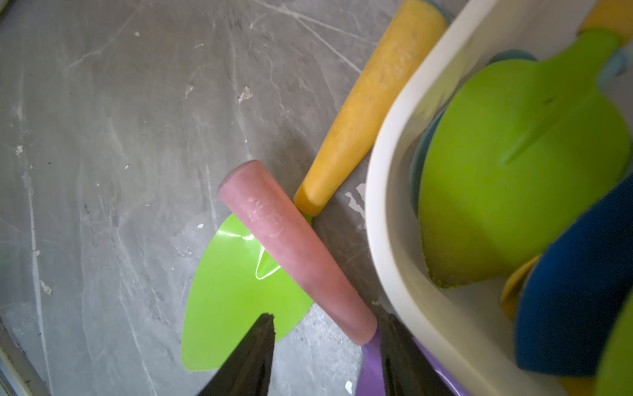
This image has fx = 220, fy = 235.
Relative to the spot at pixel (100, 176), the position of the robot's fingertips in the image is lower.
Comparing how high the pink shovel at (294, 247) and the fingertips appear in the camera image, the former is higher.
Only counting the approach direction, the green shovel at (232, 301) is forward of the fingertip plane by 40mm.
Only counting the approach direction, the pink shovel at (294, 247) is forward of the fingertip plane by 25mm.
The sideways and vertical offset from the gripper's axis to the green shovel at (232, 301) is 59mm left and 34mm down.
